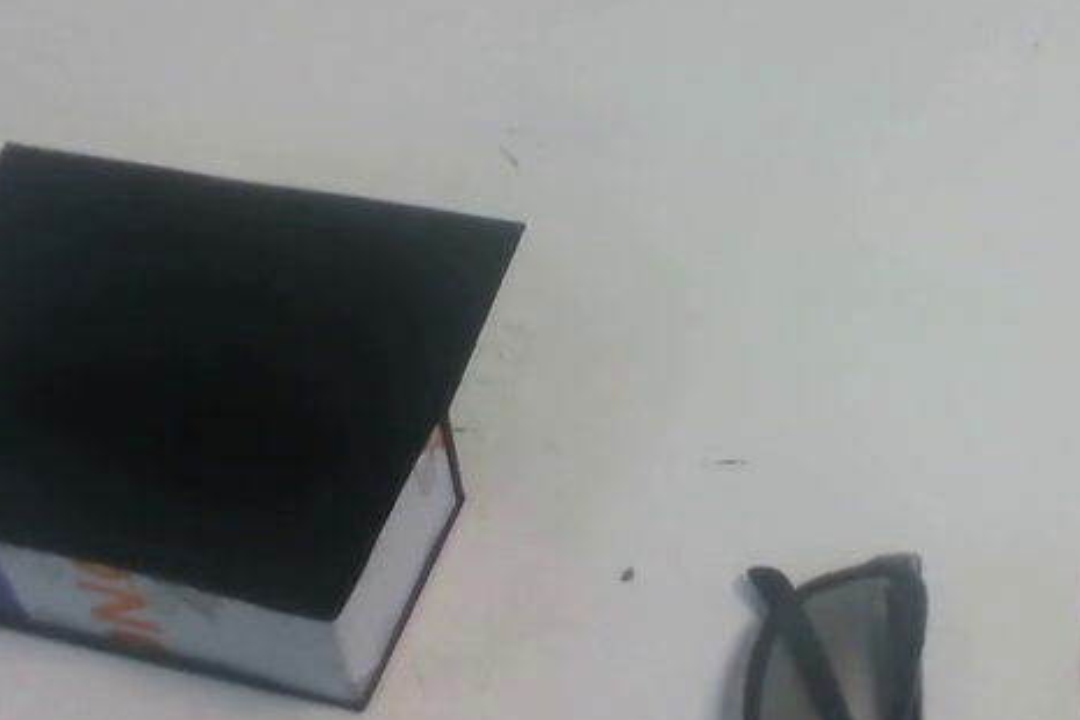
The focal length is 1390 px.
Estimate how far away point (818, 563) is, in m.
0.37
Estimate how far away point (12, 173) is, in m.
0.42
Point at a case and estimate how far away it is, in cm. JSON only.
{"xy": [200, 412], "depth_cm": 36.0}
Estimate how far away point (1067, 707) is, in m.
0.34
